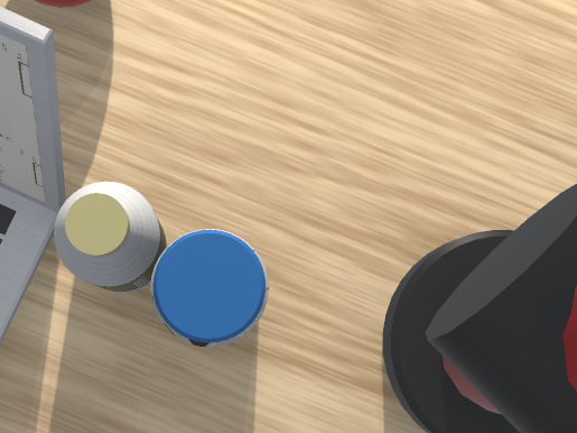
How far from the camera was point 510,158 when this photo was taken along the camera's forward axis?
601 mm

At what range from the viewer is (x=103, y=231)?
1.461 feet

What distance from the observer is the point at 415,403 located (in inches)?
21.39

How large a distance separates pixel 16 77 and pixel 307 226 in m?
0.221

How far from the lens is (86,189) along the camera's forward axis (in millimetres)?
482

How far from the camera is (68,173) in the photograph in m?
0.579

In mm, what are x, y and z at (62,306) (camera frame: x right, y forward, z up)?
(-139, 568, -55)

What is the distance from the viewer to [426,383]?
0.545 metres

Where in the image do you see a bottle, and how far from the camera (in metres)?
(109, 237), 0.445 metres

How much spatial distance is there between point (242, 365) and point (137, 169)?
137 mm

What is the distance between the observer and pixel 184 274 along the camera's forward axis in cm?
46.0

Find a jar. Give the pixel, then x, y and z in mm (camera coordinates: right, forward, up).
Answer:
(210,287), at (-39, 460, -35)

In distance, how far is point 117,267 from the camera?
47.1cm

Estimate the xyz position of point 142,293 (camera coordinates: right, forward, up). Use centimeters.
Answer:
(-9.0, 57.3, -4.7)
